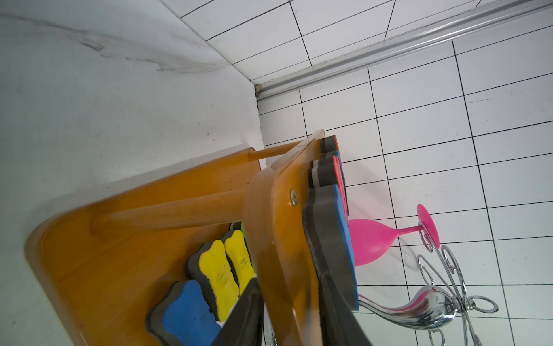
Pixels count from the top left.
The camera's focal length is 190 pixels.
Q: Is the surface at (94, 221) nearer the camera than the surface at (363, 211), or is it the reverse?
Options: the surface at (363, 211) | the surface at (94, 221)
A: the surface at (94, 221)
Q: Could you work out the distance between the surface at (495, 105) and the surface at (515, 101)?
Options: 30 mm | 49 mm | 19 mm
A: 30 mm
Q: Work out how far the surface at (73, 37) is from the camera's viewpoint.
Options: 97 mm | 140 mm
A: 140 mm
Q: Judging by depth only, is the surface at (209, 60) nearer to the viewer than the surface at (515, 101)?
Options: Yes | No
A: Yes
